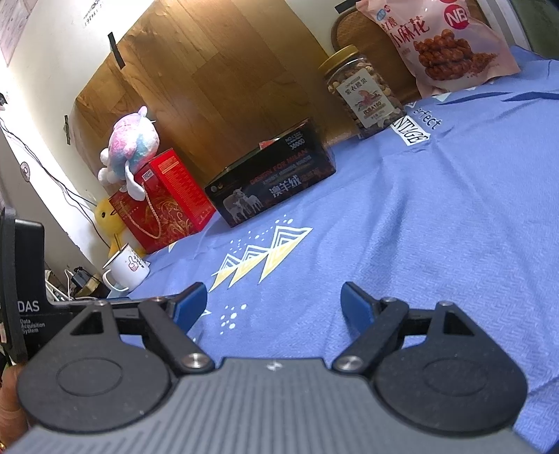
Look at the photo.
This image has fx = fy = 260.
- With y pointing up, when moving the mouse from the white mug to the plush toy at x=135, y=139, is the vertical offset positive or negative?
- Positive.
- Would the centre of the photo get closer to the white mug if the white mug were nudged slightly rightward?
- Yes.
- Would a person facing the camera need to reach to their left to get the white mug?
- No.
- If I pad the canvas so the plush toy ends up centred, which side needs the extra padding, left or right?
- Left.
